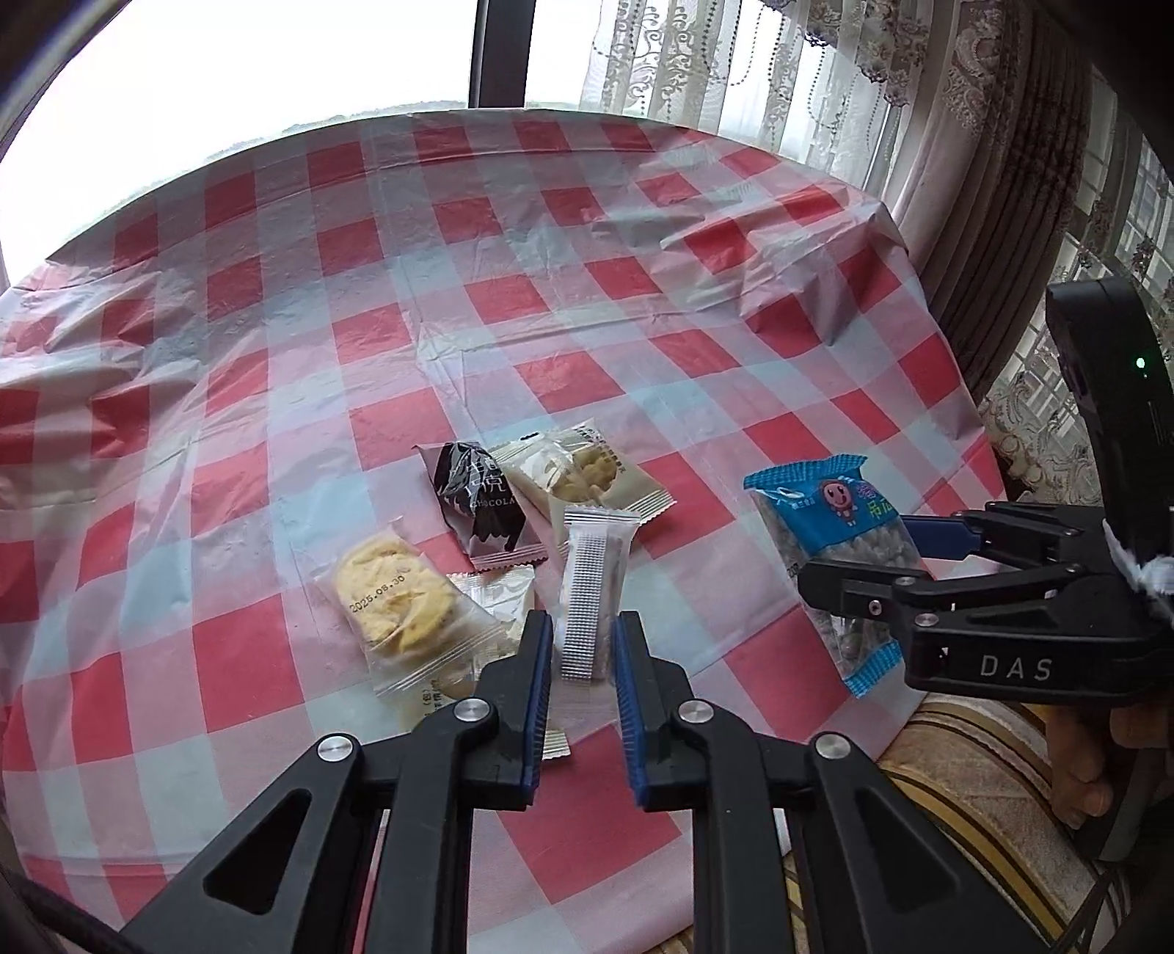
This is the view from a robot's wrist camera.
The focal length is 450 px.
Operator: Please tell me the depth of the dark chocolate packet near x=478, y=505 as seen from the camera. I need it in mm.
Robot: roughly 193 millimeters
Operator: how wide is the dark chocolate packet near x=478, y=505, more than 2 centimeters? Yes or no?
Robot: yes
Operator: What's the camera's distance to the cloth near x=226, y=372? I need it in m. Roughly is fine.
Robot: roughly 0.26 meters
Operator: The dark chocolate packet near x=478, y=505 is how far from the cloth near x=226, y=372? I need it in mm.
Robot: roughly 261 millimeters
